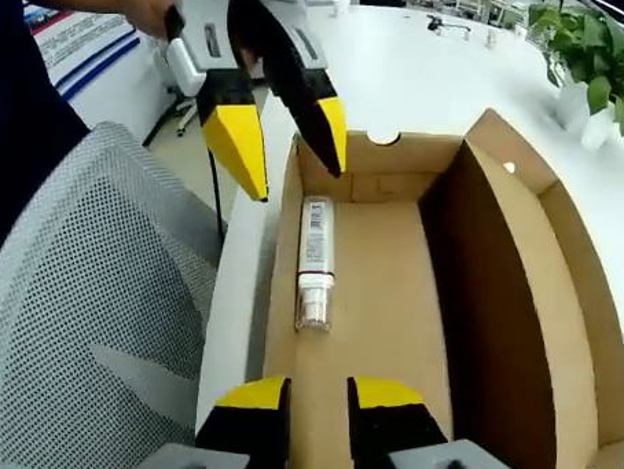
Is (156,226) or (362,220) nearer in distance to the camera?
(156,226)

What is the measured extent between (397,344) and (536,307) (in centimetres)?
11.3

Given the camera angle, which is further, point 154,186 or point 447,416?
point 154,186

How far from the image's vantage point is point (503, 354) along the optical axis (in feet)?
0.495

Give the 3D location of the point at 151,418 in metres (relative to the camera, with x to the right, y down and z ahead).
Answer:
(-0.141, 0.157, 0.185)

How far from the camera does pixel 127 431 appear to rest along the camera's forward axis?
0.157 meters

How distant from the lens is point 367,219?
0.934 feet

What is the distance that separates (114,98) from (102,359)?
6.191 feet

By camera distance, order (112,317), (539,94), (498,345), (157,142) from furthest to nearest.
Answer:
(157,142) → (539,94) → (112,317) → (498,345)

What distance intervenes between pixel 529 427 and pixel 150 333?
295mm

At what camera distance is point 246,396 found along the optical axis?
0.085 m

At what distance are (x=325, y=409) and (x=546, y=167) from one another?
12.88 inches

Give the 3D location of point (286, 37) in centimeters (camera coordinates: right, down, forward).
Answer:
(-1.6, -12.1, 14.8)

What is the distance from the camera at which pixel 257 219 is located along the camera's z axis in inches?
11.79

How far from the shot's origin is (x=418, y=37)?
28.06 inches

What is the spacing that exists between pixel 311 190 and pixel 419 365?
0.609ft

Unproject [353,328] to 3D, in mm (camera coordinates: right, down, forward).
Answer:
(33, 75, 221)

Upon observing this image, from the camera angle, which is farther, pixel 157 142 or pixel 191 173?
pixel 157 142

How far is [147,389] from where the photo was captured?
0.193m

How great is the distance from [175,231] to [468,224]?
0.266m

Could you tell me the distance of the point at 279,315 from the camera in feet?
0.524

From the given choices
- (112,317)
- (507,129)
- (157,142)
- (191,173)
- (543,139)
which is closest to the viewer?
(112,317)

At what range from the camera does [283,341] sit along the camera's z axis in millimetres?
166
